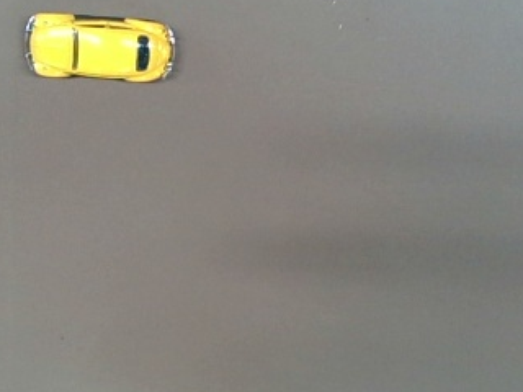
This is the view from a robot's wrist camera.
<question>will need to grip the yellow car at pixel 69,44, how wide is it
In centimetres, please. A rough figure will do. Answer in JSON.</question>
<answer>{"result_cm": 4}</answer>
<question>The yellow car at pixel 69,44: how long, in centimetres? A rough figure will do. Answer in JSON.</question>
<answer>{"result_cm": 11}</answer>
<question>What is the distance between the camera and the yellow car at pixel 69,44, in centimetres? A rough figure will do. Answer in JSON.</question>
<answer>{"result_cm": 46}</answer>
